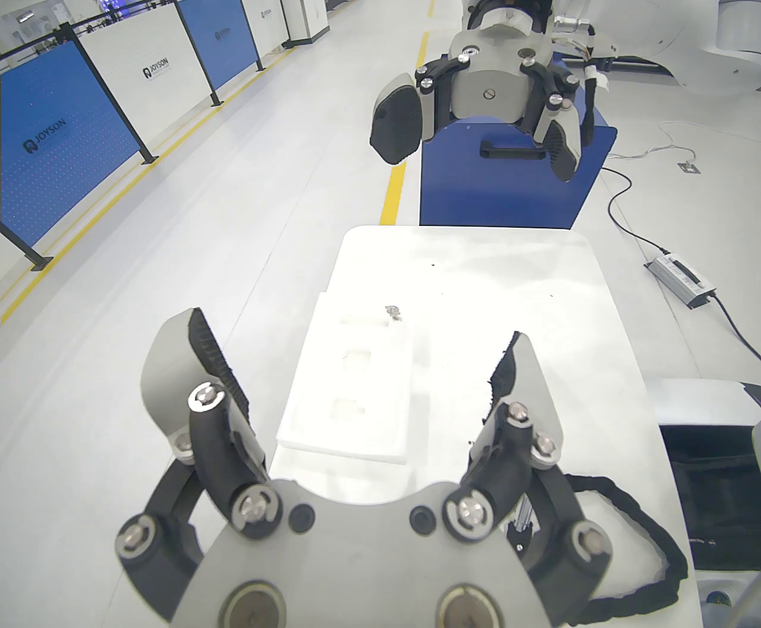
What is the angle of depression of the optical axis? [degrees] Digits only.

53

